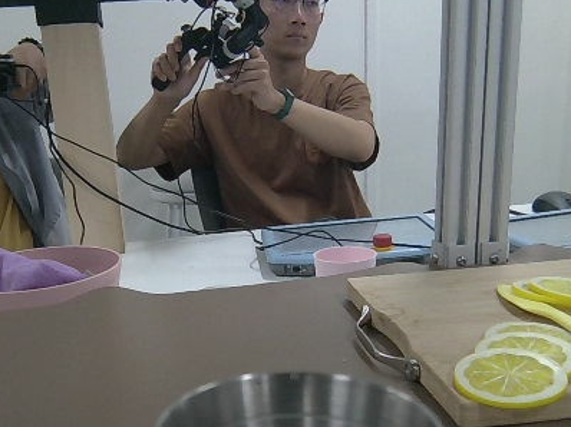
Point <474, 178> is 9.1 cm above the work surface.
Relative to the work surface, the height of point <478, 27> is 21.8 cm.
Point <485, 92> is 16.5 cm above the work surface.
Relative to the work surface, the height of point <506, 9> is 23.1 cm.
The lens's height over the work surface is 19.0 cm.
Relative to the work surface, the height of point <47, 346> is 0.0 cm.
